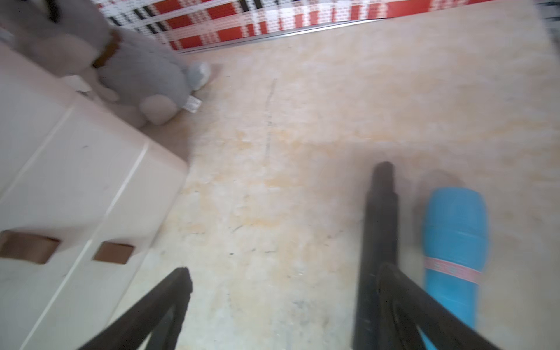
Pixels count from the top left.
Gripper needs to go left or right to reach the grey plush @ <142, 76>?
Left.
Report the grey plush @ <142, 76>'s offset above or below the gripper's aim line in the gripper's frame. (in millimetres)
76 millimeters up.
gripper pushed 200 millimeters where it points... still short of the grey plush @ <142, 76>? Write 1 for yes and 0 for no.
1
